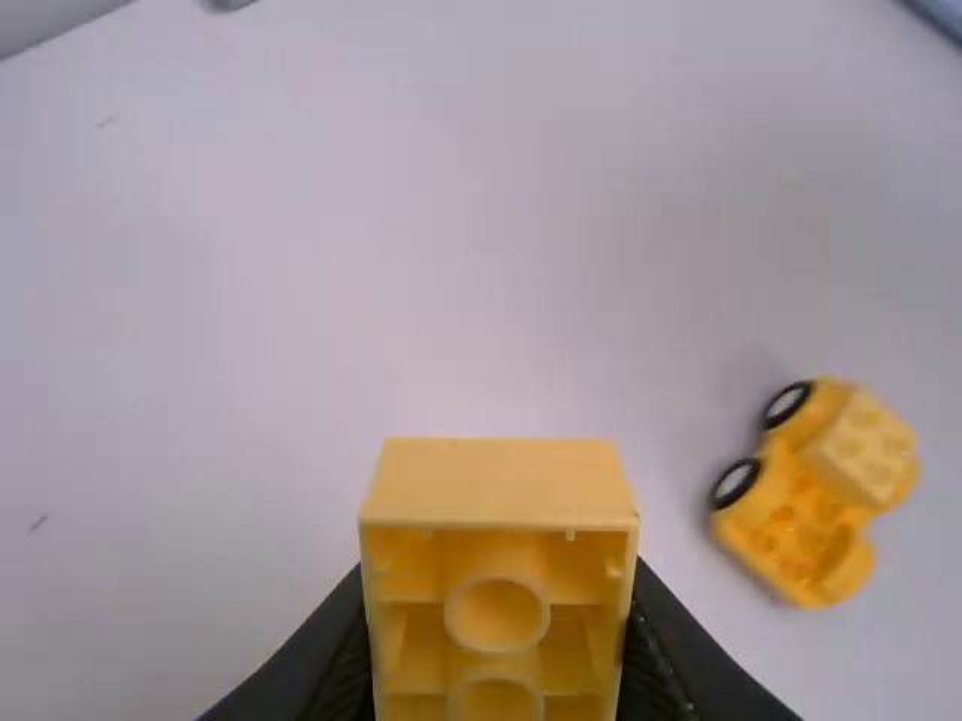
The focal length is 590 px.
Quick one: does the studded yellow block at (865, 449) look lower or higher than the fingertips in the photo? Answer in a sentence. The studded yellow block at (865, 449) is higher in the photo.
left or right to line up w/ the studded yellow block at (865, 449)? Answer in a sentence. The lateral correction needed for the studded yellow block at (865, 449) is to the right.
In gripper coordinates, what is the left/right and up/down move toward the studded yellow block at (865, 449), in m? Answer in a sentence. The alignment correction needed for the studded yellow block at (865, 449) in the end effector's frame is 0.149 m to the right and 0.060 m down.
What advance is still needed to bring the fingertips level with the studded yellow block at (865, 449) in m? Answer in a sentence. Along the gripper's pointing direction, the studded yellow block at (865, 449) lies ahead of the fingertips by 0.125 m.
